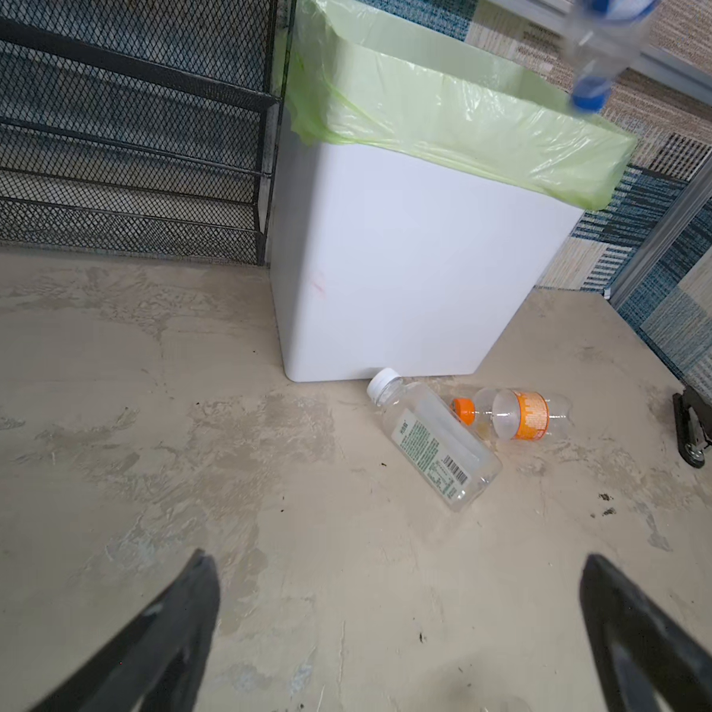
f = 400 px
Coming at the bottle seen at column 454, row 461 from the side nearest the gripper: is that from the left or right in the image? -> left
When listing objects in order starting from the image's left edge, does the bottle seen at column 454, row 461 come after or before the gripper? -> after
